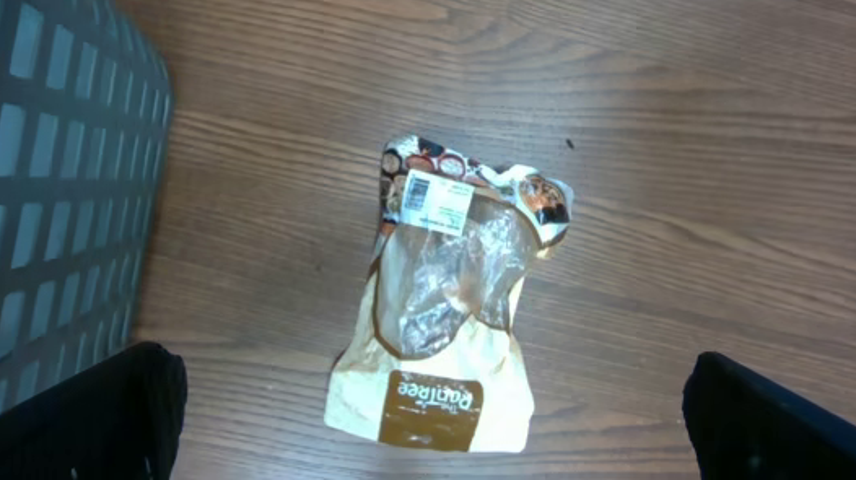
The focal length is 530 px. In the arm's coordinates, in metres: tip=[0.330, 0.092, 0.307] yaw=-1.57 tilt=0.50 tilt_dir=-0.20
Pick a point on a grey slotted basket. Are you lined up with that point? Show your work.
Grey slotted basket: pixel (43, 100)
Spot straight below the gripper: (387, 248)
Offset right in the image ~ -0.142 m
Offset up in the image ~ 0.072 m
Image right, in the arm's axes = (cos(yaw), sin(yaw)) = (cos(-1.57), sin(-1.57)) = (0.001, -1.000)
Image up, in the arm's axes = (-sin(yaw), cos(yaw)) = (1.000, 0.001)
Move = offset right * image right + offset up * image up = -0.142 * (0.001, -1.000) + 0.072 * (1.000, 0.001) = (0.072, 0.142) m
Goal = tip + move = (0.330, 0.092) + (0.072, 0.142) = (0.402, 0.234) m
Distance to move = sqrt(0.072**2 + 0.142**2) = 0.159 m
Lined up (within 0.02 m)? 0.159 >= 0.02, so no
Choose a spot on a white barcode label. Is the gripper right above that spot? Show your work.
White barcode label: pixel (436, 197)
Spot straight below the gripper: (387, 248)
Offset right in the image ~ 0.035 m
Offset up in the image ~ 0.037 m
Image right, in the arm's axes = (cos(yaw), sin(yaw)) = (cos(-1.57), sin(-1.57)) = (0.001, -1.000)
Image up, in the arm's axes = (-sin(yaw), cos(yaw)) = (1.000, 0.001)
Move = offset right * image right + offset up * image up = 0.035 * (0.001, -1.000) + 0.037 * (1.000, 0.001) = (0.037, -0.035) m
Goal = tip + move = (0.330, 0.092) + (0.037, -0.035) = (0.367, 0.057) m
Distance to move = sqrt(0.037**2 + (-0.035)**2) = 0.051 m
Lined up (within 0.02 m)? 0.051 >= 0.02, so no
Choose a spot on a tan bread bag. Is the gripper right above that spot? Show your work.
Tan bread bag: pixel (430, 384)
Spot straight below the gripper: (387, 248)
Offset right in the image ~ 0.031 m
Offset up in the image ~ -0.095 m
Image right, in the arm's axes = (cos(yaw), sin(yaw)) = (cos(-1.57), sin(-1.57)) = (0.001, -1.000)
Image up, in the arm's axes = (-sin(yaw), cos(yaw)) = (1.000, 0.001)
Move = offset right * image right + offset up * image up = 0.031 * (0.001, -1.000) + (-0.095) * (1.000, 0.001) = (-0.095, -0.031) m
Goal = tip + move = (0.330, 0.092) + (-0.095, -0.031) = (0.235, 0.061) m
Distance to move = sqrt((-0.095)**2 + (-0.031)**2) = 0.100 m
Lined up (within 0.02 m)? 0.100 >= 0.02, so no
